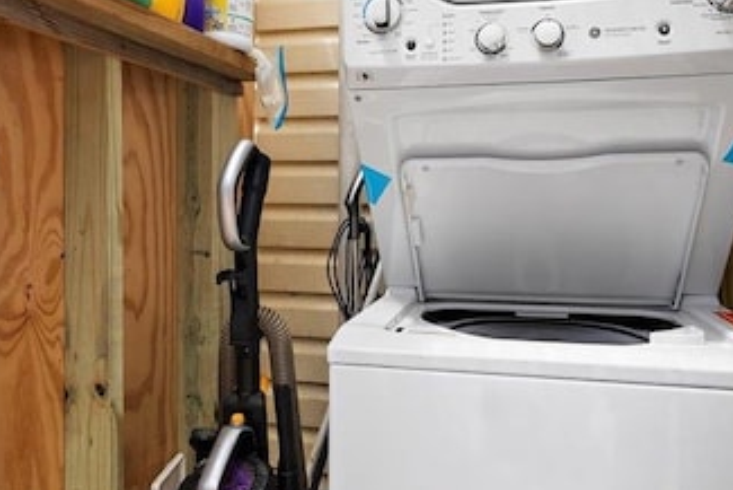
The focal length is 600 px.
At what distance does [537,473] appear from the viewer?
902 millimetres

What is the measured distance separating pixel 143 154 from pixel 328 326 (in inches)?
32.1

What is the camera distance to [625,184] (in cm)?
115

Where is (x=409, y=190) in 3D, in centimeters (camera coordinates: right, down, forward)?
(9, -12, 127)

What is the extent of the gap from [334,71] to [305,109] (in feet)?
0.54

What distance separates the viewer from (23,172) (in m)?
1.20

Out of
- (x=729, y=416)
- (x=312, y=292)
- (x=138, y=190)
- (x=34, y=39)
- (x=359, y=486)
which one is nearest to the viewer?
(x=729, y=416)

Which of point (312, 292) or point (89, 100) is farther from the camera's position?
point (312, 292)

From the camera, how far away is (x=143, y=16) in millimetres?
1200

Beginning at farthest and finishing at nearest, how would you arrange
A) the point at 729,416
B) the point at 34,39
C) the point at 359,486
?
1. the point at 34,39
2. the point at 359,486
3. the point at 729,416

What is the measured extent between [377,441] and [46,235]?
2.67ft

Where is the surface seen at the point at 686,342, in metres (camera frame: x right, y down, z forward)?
(0.52, 0.15, 0.96)

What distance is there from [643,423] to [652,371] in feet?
0.24

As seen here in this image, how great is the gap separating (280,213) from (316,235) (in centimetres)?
15

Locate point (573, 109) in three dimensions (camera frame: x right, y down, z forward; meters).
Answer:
(0.39, -0.26, 1.09)

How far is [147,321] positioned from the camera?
162cm

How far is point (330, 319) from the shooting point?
202cm

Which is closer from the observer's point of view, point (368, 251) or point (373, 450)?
point (373, 450)

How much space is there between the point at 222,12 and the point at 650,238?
45.6 inches

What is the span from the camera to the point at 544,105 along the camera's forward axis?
42.9 inches

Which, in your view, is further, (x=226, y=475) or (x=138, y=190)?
(x=138, y=190)

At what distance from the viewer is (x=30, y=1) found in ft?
3.52

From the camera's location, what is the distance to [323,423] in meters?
1.93
